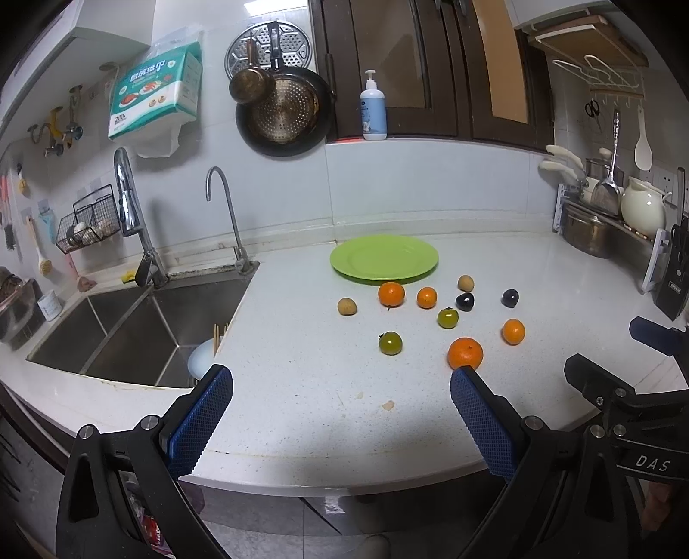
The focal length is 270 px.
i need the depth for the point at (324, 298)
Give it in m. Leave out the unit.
0.435
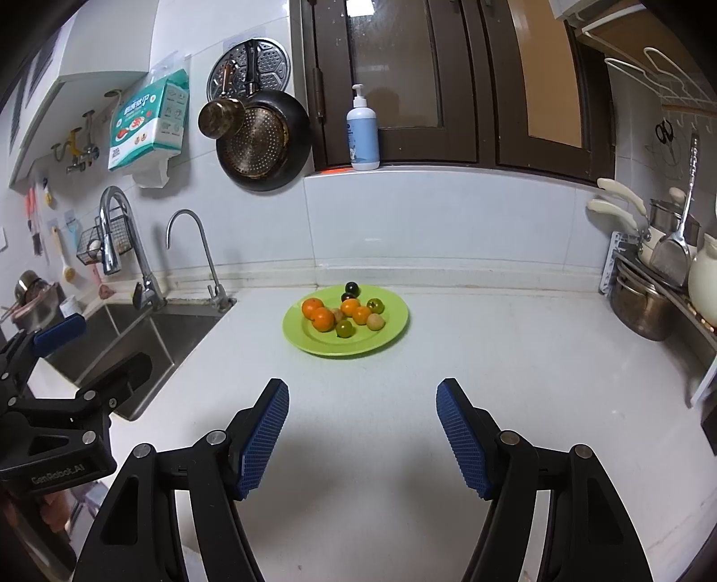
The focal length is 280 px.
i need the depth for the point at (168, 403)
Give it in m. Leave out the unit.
0.328
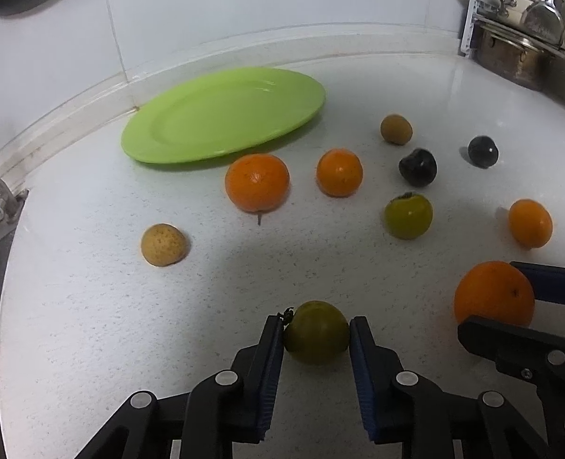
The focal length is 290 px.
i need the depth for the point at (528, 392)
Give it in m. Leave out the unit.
0.088
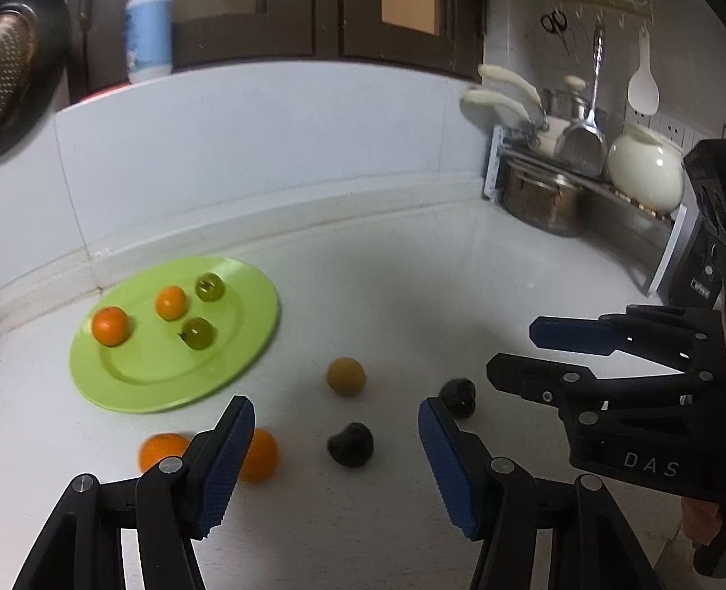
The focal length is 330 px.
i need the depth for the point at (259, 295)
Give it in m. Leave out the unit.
0.296
